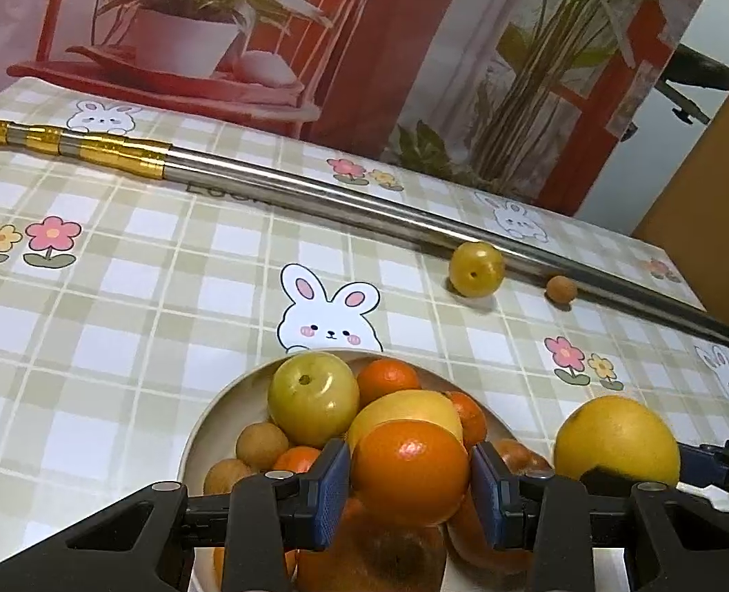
(1) Along the viewing direction, how far away is the metal pole at (349,205) (m)?
Solution: roughly 0.405 m
